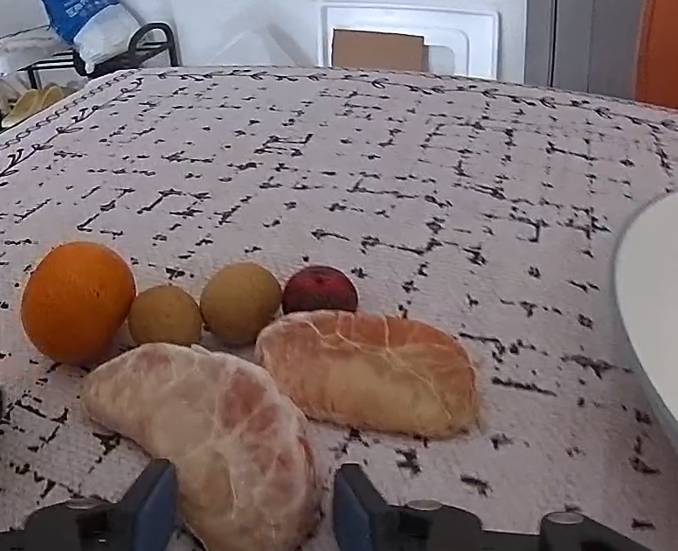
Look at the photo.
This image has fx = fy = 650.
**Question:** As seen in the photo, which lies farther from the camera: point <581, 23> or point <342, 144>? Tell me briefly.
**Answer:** Point <581, 23>.

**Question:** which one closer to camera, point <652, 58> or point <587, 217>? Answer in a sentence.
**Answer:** It's point <587, 217>.

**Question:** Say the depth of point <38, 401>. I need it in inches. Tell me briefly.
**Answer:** Depth: 7.9 inches.

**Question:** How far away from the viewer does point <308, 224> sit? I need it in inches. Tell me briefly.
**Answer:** Somewhere near 10.9 inches.

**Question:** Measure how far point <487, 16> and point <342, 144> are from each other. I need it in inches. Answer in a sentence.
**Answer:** They're about 53.3 inches apart.

